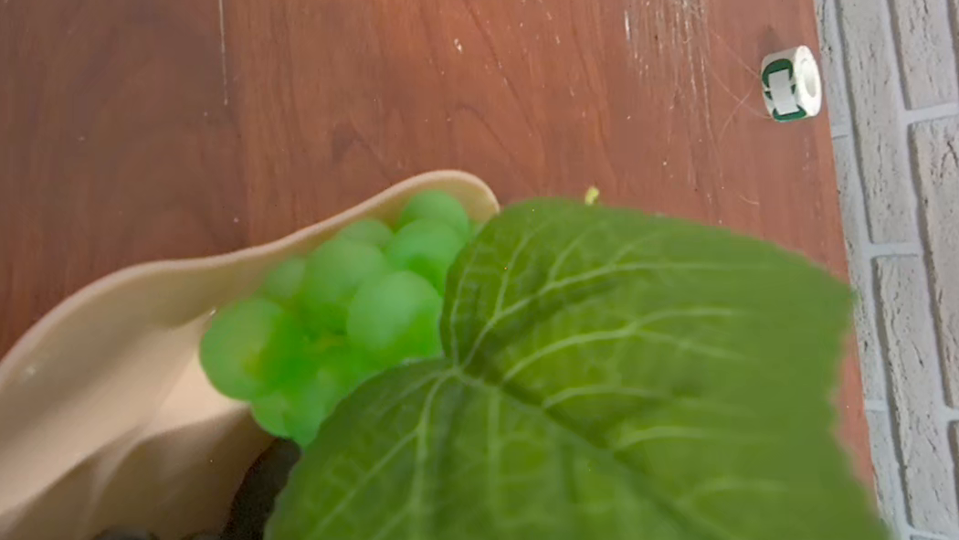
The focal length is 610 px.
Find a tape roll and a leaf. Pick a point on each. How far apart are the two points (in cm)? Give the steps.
Tape roll: pixel (792, 69), depth ≈ 48.8 cm
Leaf: pixel (579, 530), depth ≈ 5.6 cm
Offset across the image ≈ 26.3 cm
Depth offset = 48.8 - 5.6 = 43.2 cm
Total distance = √(offset across the image² + depth offset²) = √(26.3² + 43.2²) = 50.6 cm
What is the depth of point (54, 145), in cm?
16.8
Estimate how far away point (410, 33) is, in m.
0.26
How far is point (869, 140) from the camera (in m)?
0.63
